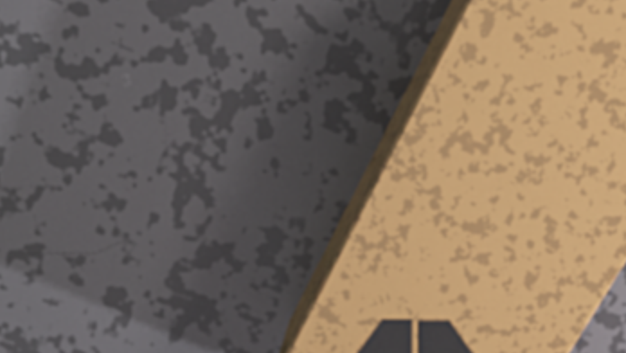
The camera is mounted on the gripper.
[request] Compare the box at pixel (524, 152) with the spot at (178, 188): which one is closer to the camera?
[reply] The box at pixel (524, 152).
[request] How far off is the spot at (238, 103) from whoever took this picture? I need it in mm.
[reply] 195 mm.
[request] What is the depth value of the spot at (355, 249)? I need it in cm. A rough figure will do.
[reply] 16 cm.
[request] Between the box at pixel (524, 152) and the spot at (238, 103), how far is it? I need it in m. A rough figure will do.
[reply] 0.09 m.
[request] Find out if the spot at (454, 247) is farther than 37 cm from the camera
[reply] No.
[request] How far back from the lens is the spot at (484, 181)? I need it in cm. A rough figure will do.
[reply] 15 cm.
